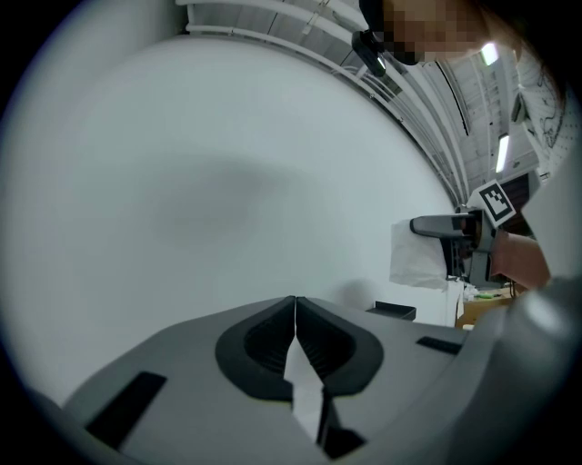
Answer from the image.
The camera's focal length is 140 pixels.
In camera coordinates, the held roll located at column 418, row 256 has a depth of 17.1 cm.
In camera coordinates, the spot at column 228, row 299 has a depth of 15.9 cm.
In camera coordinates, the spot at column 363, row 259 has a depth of 26.6 cm.
